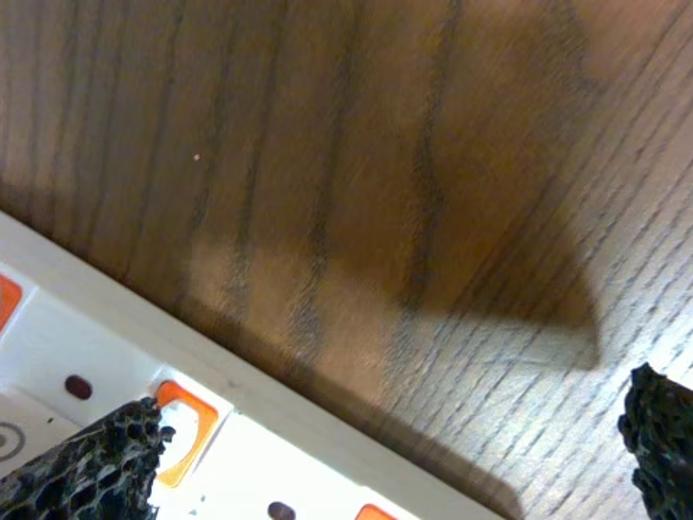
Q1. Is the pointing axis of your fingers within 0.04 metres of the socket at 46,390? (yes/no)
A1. No

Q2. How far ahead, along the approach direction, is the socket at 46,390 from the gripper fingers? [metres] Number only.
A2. 0.011

